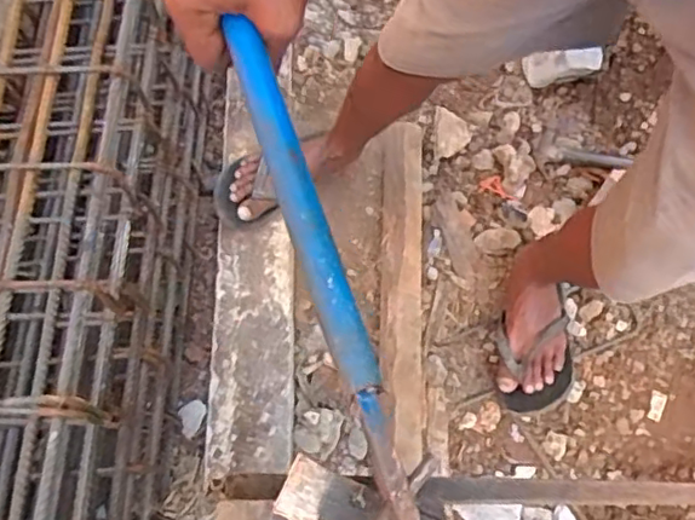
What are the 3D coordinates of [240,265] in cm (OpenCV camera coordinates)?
(-18.3, 0.9, 118.7)

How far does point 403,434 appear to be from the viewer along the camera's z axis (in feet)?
3.60

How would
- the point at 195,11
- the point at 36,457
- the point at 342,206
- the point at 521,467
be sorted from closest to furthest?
1. the point at 195,11
2. the point at 36,457
3. the point at 521,467
4. the point at 342,206

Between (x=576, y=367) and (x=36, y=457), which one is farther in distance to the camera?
(x=576, y=367)

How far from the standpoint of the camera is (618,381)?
1140mm

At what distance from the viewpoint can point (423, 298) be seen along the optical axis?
120.1 cm

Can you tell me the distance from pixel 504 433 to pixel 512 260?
313mm

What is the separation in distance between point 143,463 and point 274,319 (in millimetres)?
340

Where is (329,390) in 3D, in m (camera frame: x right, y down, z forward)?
(-0.030, 0.222, 1.181)

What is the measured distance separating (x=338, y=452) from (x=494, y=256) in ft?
1.45

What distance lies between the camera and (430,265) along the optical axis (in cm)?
122.4

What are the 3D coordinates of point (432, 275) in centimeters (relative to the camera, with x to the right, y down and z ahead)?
(15.0, 2.7, 121.9)

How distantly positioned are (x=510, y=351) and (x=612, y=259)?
17.48 inches

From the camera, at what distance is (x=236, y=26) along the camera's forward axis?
0.43 metres

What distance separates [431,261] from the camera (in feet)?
4.03

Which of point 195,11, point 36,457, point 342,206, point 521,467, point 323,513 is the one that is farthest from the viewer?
point 342,206

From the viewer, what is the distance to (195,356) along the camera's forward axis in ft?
3.72

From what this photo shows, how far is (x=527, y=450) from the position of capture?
43.60 inches

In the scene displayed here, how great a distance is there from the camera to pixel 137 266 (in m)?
0.90

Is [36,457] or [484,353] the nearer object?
[36,457]

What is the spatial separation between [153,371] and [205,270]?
29.0 cm

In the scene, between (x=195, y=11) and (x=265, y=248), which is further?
(x=265, y=248)

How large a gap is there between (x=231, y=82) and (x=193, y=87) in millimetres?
178
